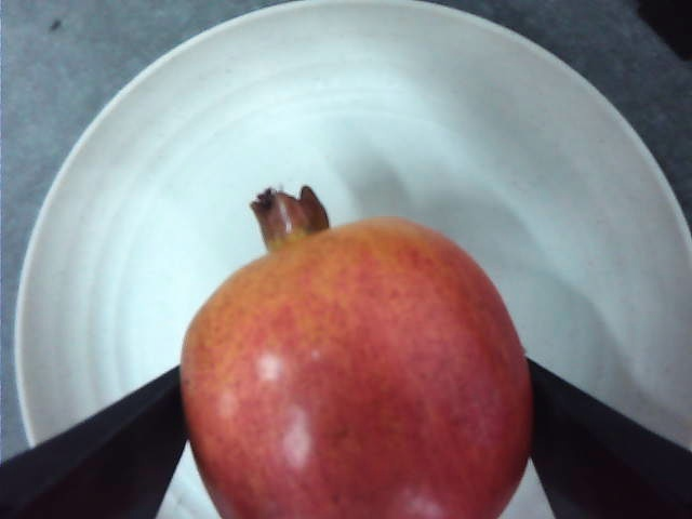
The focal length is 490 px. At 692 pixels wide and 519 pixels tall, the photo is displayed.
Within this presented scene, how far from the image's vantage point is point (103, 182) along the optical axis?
0.528 ft

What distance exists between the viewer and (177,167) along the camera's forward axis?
16.7 centimetres

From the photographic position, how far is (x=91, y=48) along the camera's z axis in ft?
0.59

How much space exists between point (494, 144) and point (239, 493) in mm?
127

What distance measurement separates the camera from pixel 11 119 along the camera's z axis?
0.18 m

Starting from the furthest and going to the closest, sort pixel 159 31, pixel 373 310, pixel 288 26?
pixel 159 31, pixel 288 26, pixel 373 310

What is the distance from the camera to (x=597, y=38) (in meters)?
0.16

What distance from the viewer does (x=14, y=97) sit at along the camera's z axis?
0.18m

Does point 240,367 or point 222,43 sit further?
point 222,43

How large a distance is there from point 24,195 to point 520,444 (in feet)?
0.62

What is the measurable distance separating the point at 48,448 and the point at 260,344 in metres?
0.04

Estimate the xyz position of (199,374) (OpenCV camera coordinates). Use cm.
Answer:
(-2.9, 2.1, 9.0)

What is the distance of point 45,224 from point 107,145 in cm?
3.2

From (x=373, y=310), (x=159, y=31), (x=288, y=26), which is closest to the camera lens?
(x=373, y=310)

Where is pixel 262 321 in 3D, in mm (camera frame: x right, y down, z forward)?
(-16, 11, 86)

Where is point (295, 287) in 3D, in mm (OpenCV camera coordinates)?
(-11, 5, 88)

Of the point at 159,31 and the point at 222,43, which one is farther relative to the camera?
the point at 159,31

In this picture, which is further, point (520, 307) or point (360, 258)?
point (520, 307)

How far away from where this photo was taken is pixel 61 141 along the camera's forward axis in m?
0.18

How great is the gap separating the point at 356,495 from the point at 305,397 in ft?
0.06

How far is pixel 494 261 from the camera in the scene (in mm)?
159

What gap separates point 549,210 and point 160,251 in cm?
13.1

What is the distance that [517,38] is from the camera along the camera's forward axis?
0.476ft
